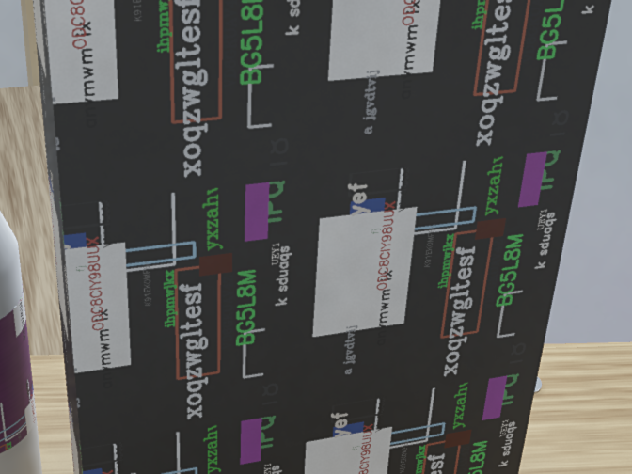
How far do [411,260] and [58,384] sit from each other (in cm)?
27.7

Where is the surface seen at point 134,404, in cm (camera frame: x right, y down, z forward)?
(-7.2, 6.7, 45.6)

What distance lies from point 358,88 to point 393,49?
0.061 ft

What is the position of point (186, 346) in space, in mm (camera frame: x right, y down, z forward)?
(-51, 43, 448)

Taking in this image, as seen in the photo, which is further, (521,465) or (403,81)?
(521,465)

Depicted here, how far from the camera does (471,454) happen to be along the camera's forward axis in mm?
533

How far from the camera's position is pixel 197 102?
393 millimetres

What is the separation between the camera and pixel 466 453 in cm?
53.1

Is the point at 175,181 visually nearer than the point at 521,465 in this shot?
Yes

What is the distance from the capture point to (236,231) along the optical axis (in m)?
0.426

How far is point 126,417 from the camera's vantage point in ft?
1.502

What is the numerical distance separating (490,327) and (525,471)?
150mm

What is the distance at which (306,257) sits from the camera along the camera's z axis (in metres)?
0.442

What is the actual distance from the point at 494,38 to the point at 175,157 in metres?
0.123

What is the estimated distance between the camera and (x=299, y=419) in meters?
0.487

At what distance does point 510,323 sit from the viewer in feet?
1.623

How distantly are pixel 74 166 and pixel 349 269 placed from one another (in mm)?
119

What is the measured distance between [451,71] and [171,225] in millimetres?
116

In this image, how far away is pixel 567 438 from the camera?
2.078 ft

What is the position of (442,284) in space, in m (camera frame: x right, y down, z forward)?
(0.052, 0.020, 0.471)
